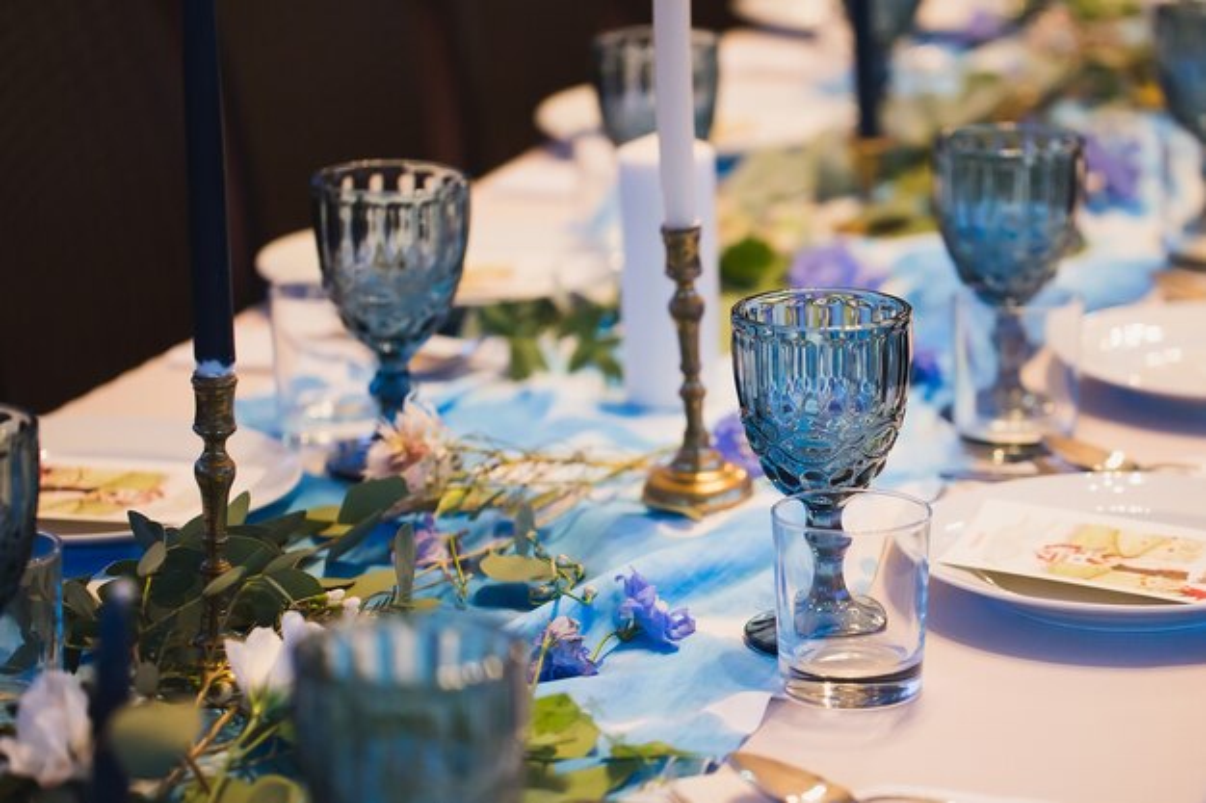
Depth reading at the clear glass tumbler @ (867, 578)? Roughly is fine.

131cm

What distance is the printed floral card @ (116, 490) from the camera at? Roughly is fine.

157cm

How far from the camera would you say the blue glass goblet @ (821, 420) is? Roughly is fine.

139cm

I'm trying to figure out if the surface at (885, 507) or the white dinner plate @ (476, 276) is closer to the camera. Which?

The surface at (885, 507)

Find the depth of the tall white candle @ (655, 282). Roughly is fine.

175cm

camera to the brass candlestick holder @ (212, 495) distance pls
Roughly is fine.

136cm

